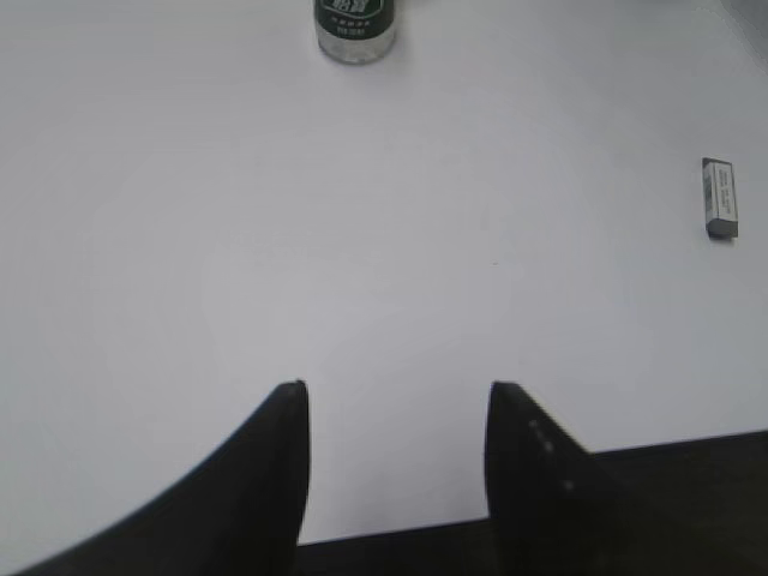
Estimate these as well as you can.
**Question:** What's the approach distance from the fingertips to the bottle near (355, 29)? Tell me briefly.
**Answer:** The bottle near (355, 29): 13.1 in.

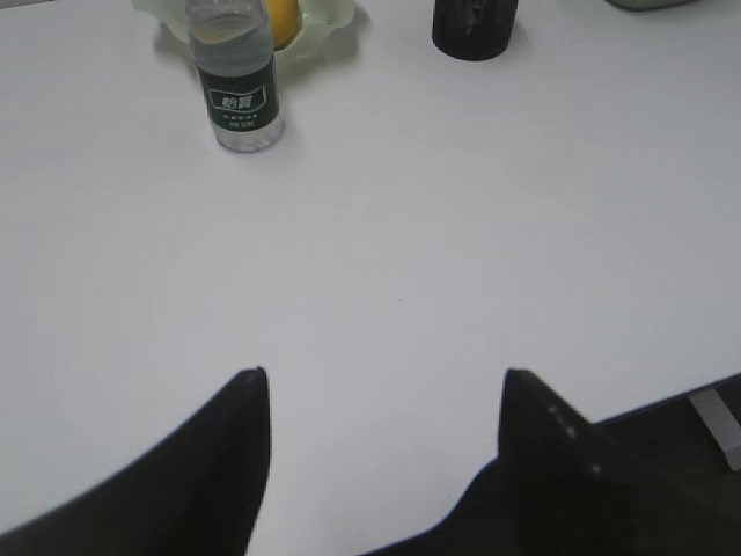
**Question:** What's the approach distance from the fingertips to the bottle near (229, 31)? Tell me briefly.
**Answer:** The bottle near (229, 31): 12.5 in.

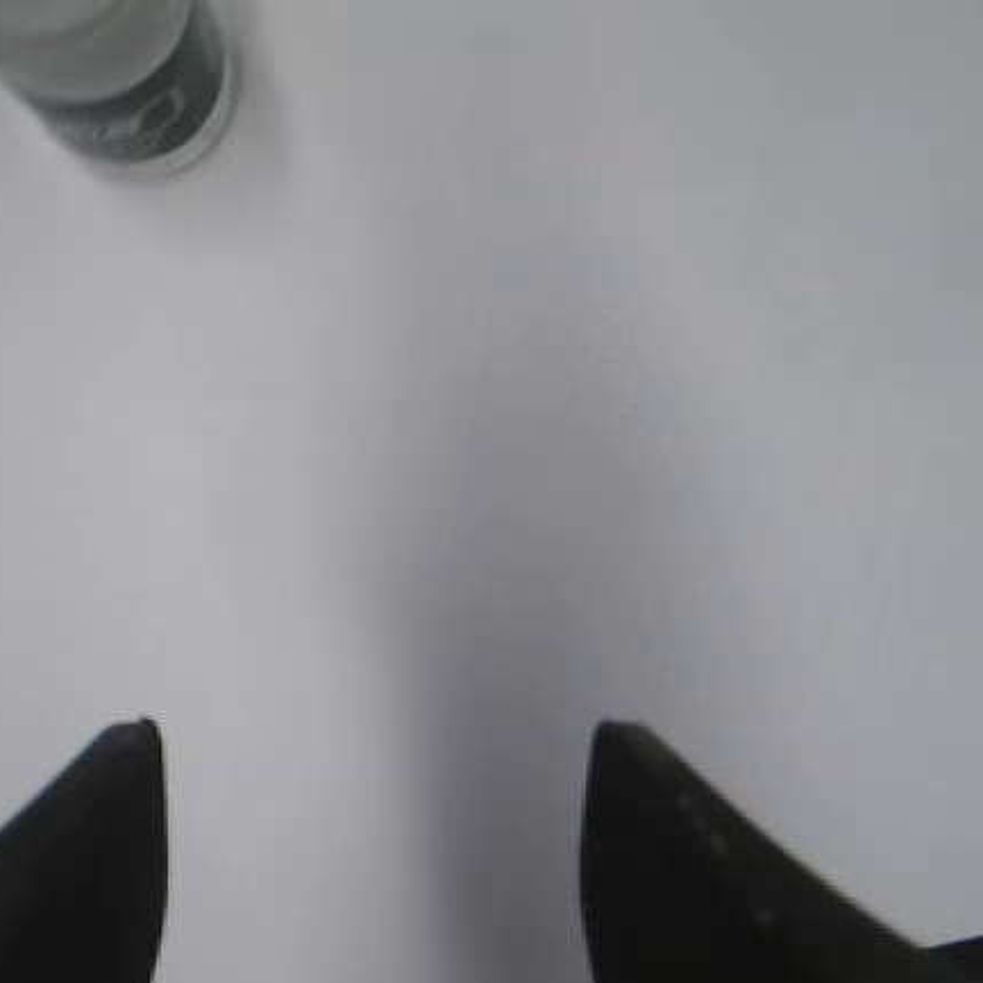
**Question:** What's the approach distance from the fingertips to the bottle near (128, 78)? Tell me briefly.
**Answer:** The bottle near (128, 78): 7.2 in.

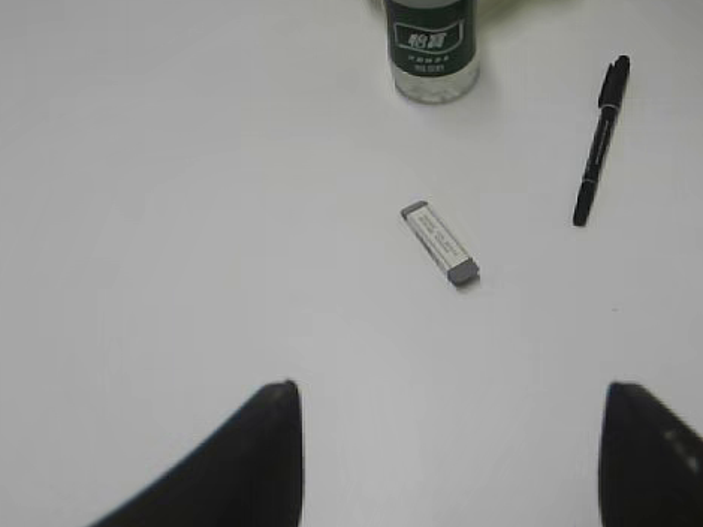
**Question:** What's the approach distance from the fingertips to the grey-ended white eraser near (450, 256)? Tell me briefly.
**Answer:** The grey-ended white eraser near (450, 256): 10.5 in.

